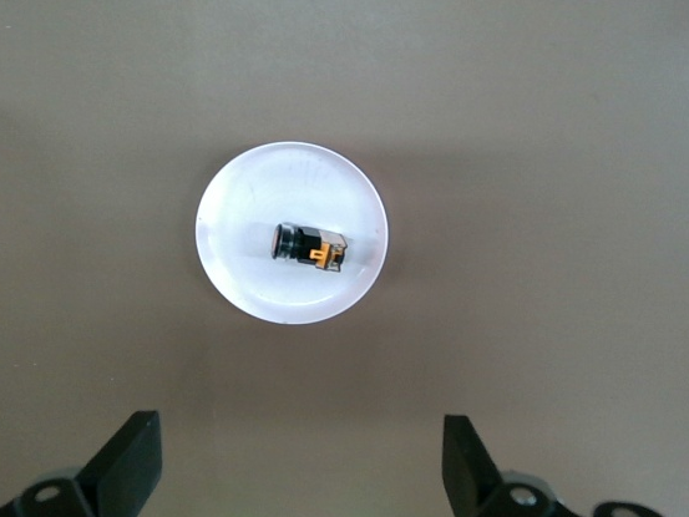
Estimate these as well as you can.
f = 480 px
Hey, how wide's the plate?
(A) 59.3 centimetres (B) 18.6 centimetres (C) 40.3 centimetres (D) 27.4 centimetres
(B) 18.6 centimetres
What is the depth value of the plate?
(A) 22.3 centimetres (B) 97.3 centimetres (C) 46.5 centimetres
(C) 46.5 centimetres
